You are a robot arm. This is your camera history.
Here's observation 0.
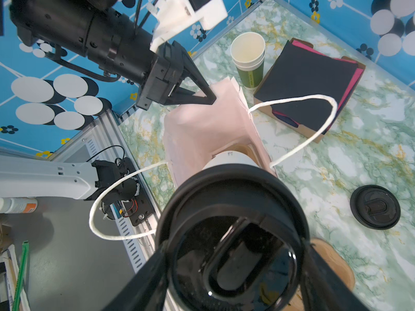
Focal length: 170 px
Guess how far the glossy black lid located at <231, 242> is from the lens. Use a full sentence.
The camera sees the glossy black lid located at <231, 242> at a depth of 8.2 centimetres.

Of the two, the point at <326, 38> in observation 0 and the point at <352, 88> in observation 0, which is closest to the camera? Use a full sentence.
Out of the point at <326, 38> in observation 0 and the point at <352, 88> in observation 0, closest to the camera is the point at <352, 88> in observation 0.

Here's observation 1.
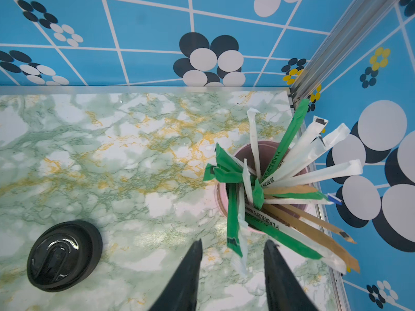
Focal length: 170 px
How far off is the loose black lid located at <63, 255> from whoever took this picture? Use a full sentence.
The loose black lid located at <63, 255> appears at a camera distance of 29.7 centimetres.

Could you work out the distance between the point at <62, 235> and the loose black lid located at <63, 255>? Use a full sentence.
The real-world distance between the point at <62, 235> and the loose black lid located at <63, 255> is approximately 2.8 centimetres.

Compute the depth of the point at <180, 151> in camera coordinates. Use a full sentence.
The distance between the lens and the point at <180, 151> is 37.2 centimetres.

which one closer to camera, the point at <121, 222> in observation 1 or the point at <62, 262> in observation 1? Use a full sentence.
From the camera's viewpoint, the closer of the point at <121, 222> in observation 1 and the point at <62, 262> in observation 1 is the point at <62, 262> in observation 1.

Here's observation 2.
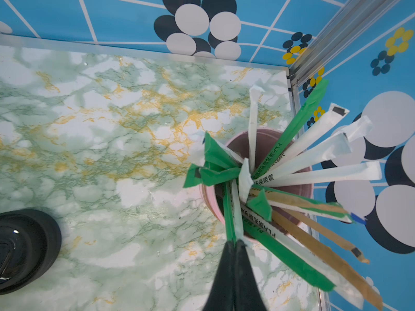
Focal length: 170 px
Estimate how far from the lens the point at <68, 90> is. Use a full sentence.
Measured from the camera, the point at <68, 90> is 27.9 centimetres away.

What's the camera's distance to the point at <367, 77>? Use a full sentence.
The distance between the lens and the point at <367, 77> is 24.5 centimetres.

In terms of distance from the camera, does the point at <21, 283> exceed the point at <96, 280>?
No.

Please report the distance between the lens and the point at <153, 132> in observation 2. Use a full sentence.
Measured from the camera, the point at <153, 132> in observation 2 is 29.5 centimetres away.

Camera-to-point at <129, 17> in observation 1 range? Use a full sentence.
Measured from the camera, the point at <129, 17> in observation 1 is 28.8 centimetres away.

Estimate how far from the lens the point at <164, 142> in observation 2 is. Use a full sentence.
Seen from the camera, the point at <164, 142> in observation 2 lies at a depth of 29.6 centimetres.

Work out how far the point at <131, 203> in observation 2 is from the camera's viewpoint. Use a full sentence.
The distance between the camera and the point at <131, 203> in observation 2 comes out to 27.7 centimetres.

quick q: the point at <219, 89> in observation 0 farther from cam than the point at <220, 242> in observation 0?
Yes.

